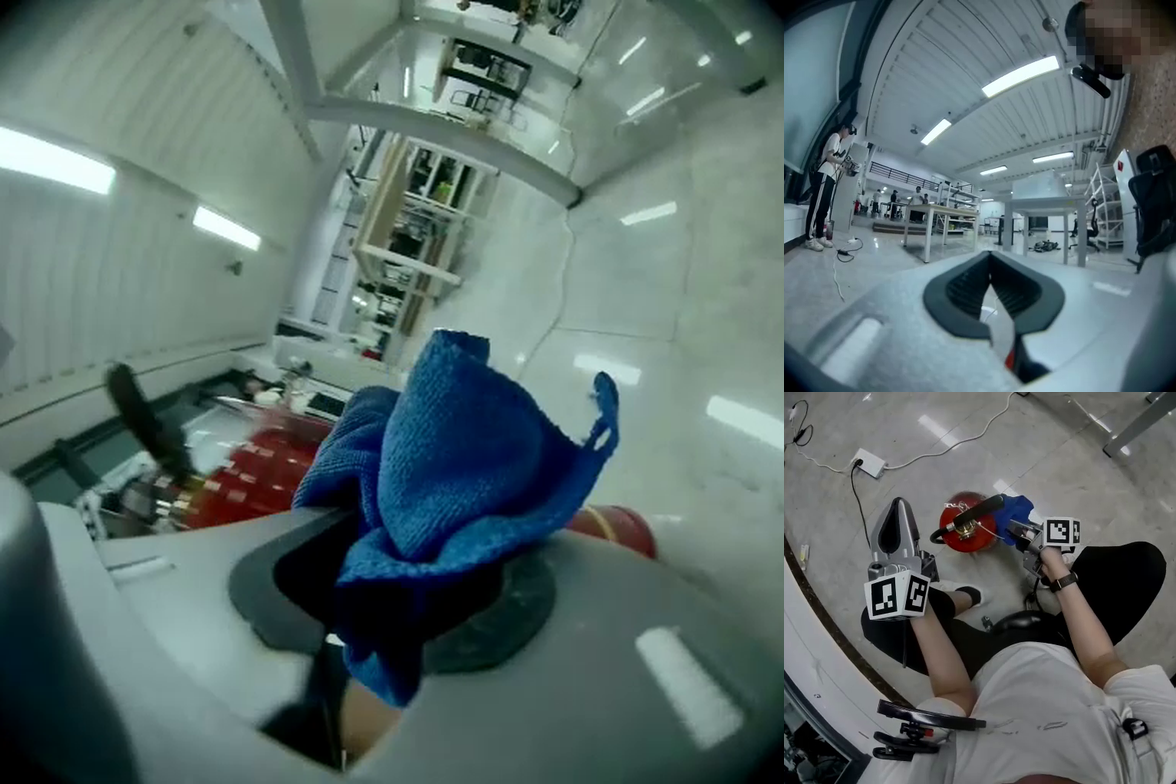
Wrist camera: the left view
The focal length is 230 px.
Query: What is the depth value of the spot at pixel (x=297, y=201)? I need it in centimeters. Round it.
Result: Somewhere near 309 centimeters.
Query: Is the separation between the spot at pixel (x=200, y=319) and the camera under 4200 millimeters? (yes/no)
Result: Yes.
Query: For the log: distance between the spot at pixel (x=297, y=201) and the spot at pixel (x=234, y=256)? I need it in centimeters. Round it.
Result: Around 157 centimeters.
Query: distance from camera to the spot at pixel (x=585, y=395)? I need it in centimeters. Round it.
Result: I'd estimate 32 centimeters.
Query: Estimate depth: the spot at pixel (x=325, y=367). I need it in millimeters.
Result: Somewhere near 3119 millimeters.
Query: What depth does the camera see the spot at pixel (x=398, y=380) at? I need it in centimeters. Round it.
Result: It's 316 centimeters away.
